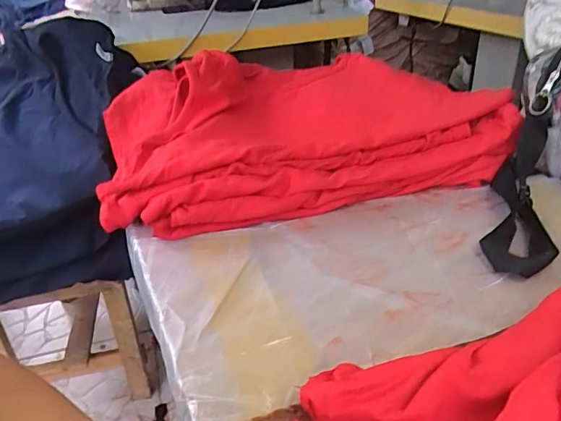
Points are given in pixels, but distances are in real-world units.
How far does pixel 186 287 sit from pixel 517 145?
0.41m

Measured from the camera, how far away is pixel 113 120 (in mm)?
641

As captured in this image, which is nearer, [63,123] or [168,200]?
[168,200]

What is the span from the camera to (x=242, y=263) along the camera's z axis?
1.565ft

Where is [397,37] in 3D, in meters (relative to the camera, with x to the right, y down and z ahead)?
(0.325, -0.481, 1.332)

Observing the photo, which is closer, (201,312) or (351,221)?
(201,312)

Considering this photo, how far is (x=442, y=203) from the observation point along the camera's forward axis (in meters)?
0.55

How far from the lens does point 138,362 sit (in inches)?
40.60

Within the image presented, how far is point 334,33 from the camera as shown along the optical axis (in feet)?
2.93

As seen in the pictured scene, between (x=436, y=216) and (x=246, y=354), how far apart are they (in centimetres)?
27.3

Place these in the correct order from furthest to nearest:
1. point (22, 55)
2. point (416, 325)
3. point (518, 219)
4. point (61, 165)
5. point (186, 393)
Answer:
1. point (22, 55)
2. point (61, 165)
3. point (518, 219)
4. point (416, 325)
5. point (186, 393)

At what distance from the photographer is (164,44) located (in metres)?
0.83

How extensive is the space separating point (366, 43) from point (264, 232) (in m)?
0.96

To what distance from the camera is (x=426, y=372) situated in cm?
32.4

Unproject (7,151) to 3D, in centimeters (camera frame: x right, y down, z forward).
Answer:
(-38.4, -8.3, 67.3)

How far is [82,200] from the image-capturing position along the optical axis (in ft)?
2.07

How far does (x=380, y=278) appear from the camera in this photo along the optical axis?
0.45 meters

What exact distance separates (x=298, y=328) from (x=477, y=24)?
2.834ft

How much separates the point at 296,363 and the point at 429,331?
11.2 cm

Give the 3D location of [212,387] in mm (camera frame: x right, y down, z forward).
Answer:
(-49, 128, 347)

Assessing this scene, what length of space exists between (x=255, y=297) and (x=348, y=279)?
0.09m

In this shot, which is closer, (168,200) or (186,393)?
(186,393)

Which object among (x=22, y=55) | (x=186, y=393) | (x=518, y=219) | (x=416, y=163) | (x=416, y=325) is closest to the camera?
(x=186, y=393)
